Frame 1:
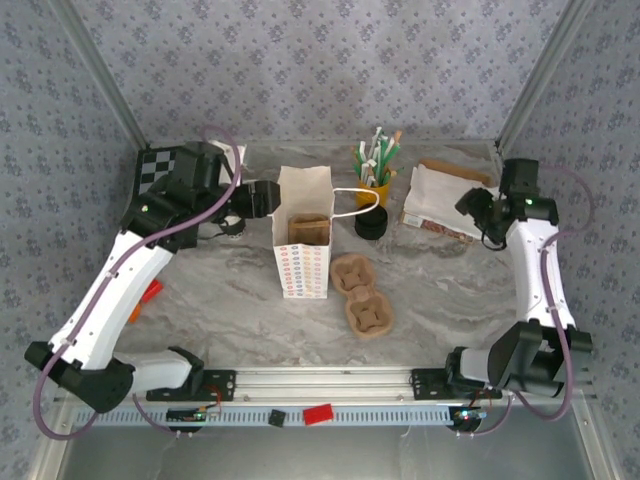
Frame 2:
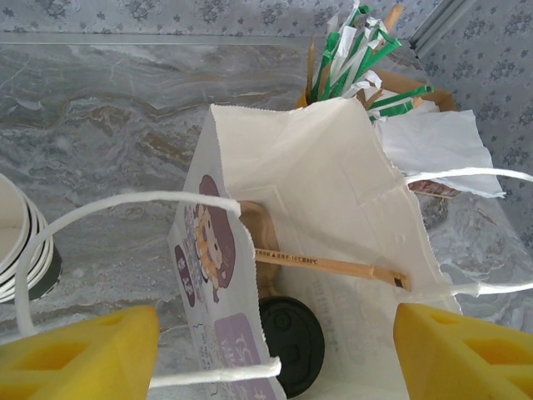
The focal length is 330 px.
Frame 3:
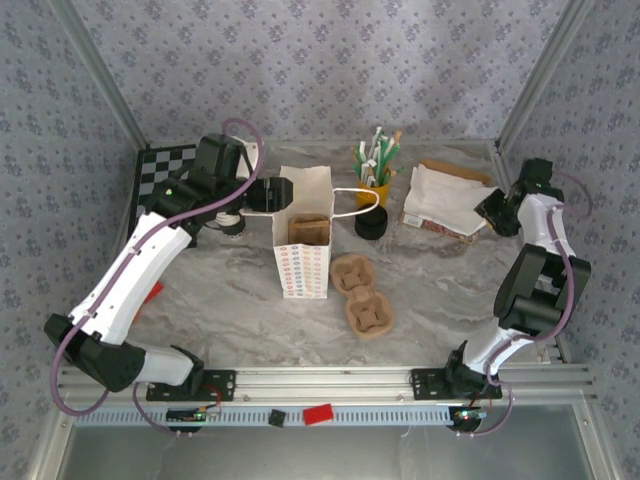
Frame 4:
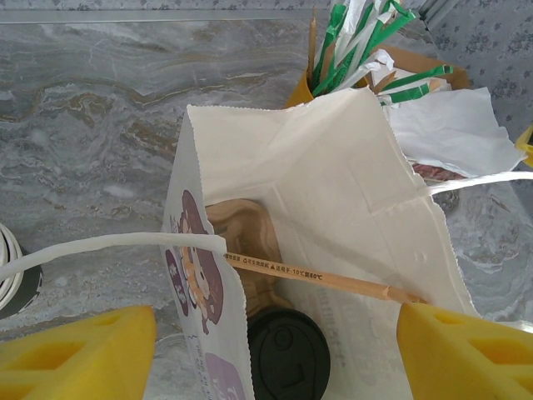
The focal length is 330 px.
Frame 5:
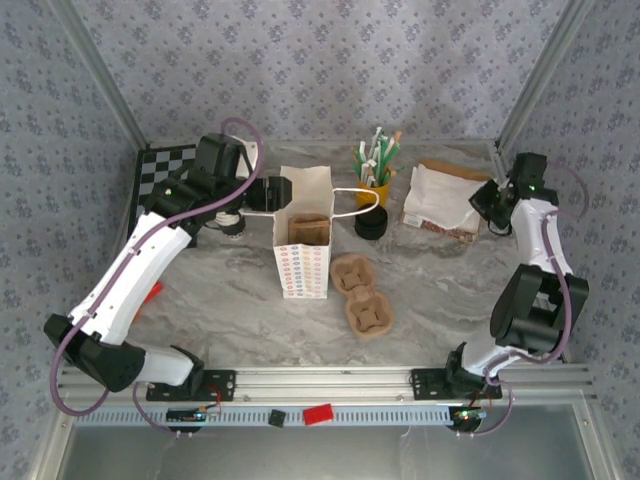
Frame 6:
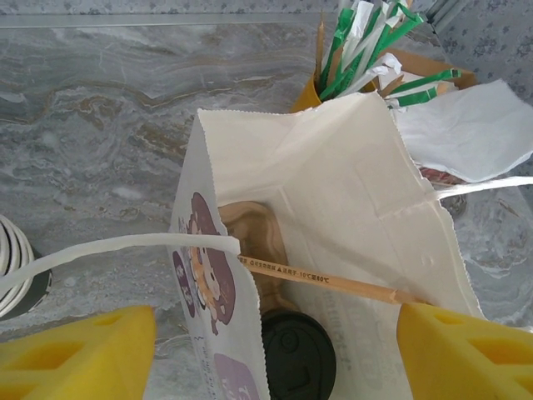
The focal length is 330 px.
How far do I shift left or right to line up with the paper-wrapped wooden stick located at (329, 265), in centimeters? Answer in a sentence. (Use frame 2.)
In the left-right direction, the paper-wrapped wooden stick located at (329, 265) is displaced from the claw by 4.4 cm right.
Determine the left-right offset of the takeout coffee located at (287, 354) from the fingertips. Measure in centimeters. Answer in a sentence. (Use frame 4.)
Taken left-right from the claw, the takeout coffee located at (287, 354) is located 1.1 cm right.
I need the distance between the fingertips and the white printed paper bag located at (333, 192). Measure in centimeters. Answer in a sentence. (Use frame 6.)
From the fingertips, the distance to the white printed paper bag located at (333, 192) comes to 17.2 cm.
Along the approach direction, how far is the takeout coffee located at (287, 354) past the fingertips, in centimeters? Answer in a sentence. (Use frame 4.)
The gripper's remaining advance to be level with the takeout coffee located at (287, 354) is 11.5 cm.
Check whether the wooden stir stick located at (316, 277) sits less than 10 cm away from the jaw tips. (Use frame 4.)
nope
